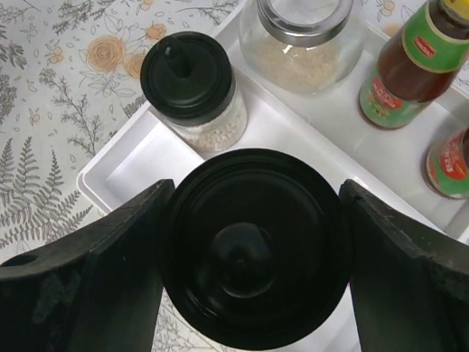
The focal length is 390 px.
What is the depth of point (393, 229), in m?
0.09
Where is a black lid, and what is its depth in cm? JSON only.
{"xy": [256, 247], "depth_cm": 11.0}
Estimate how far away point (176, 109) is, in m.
0.26
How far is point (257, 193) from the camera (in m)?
0.12
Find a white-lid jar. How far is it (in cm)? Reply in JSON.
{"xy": [301, 26], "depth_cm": 26.8}
